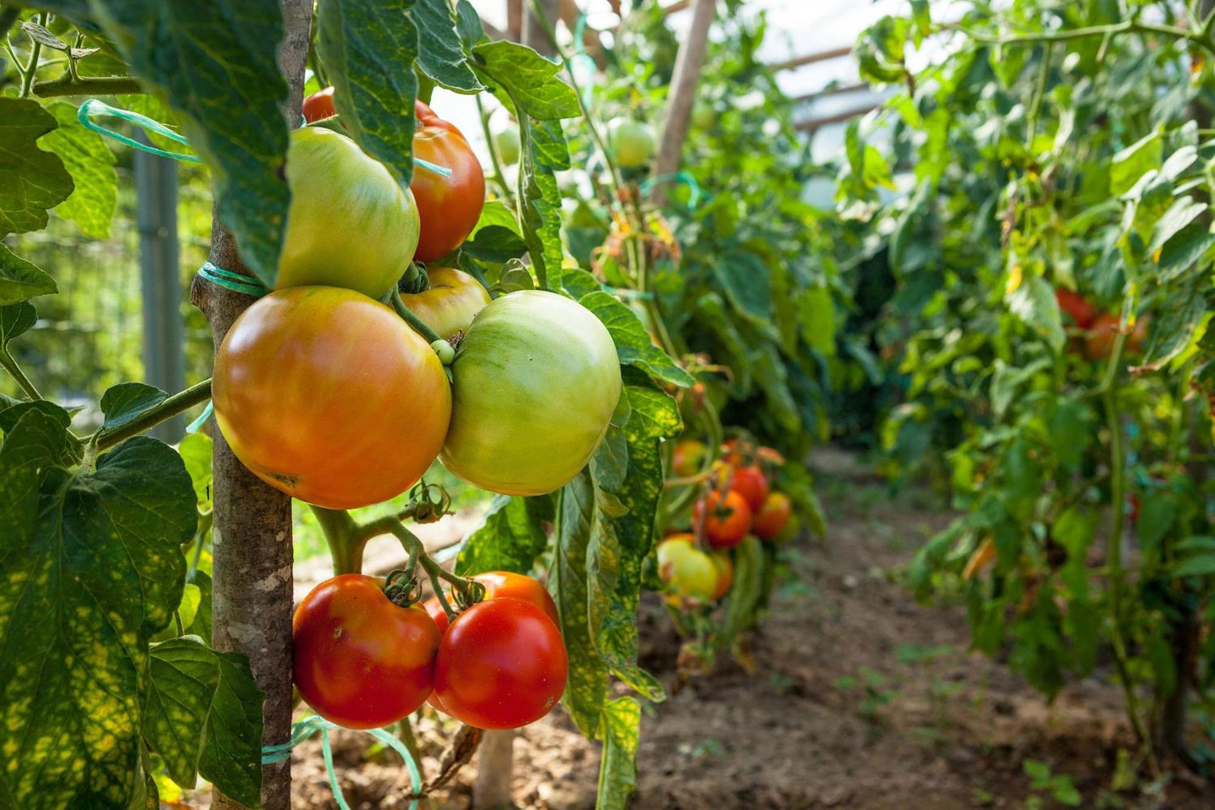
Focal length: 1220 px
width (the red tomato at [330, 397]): 8 centimetres
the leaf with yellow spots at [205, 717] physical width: 5 centimetres
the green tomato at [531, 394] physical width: 7 centimetres
